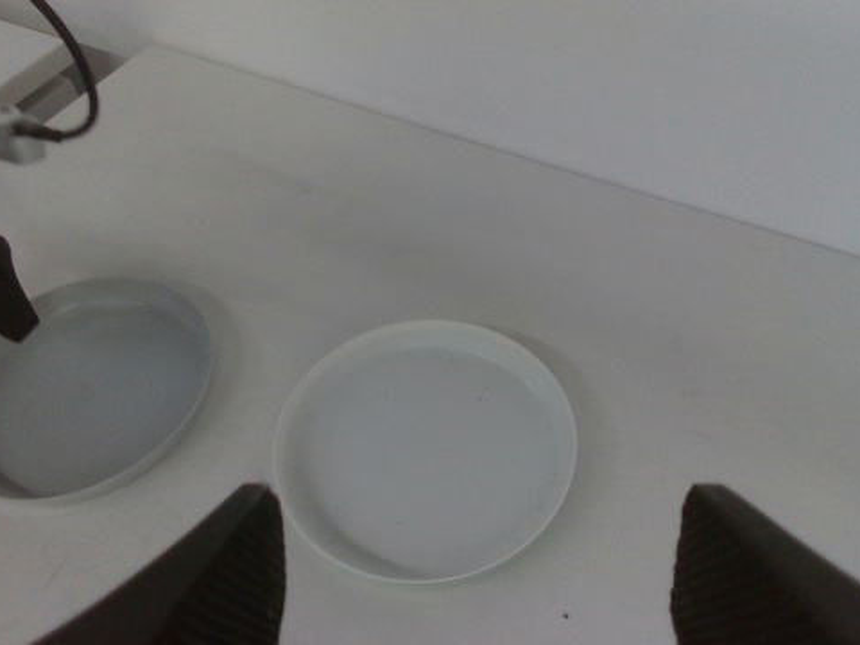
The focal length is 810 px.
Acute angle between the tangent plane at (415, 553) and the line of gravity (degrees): 86
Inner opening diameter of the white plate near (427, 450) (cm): 18
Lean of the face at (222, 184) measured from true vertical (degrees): 90
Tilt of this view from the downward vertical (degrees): 38
